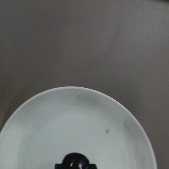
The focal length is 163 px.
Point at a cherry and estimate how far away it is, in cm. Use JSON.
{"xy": [75, 160], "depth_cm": 15.2}
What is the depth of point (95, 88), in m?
0.24
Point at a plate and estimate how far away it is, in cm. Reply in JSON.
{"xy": [54, 134], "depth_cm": 23.2}
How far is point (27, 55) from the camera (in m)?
0.26
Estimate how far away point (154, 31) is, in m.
0.24
